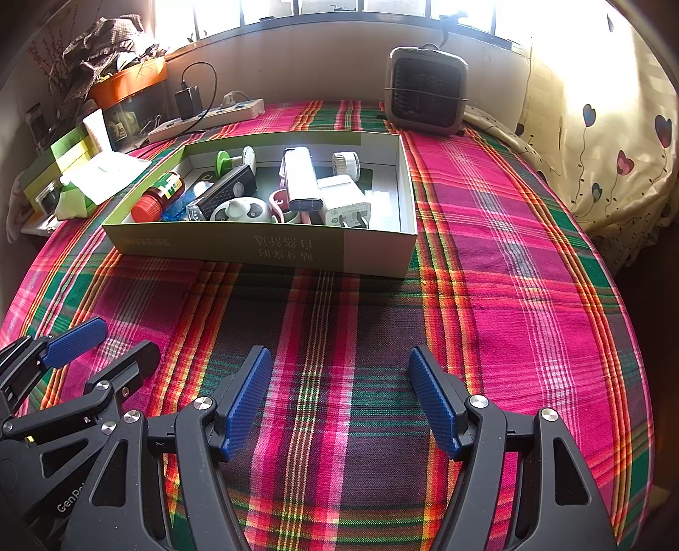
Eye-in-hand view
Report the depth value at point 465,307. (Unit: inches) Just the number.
5.5
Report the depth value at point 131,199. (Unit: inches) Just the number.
7.0
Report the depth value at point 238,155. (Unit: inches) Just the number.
9.6
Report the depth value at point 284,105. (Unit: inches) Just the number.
17.3
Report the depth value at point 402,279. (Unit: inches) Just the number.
6.0
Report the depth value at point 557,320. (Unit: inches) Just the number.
5.1
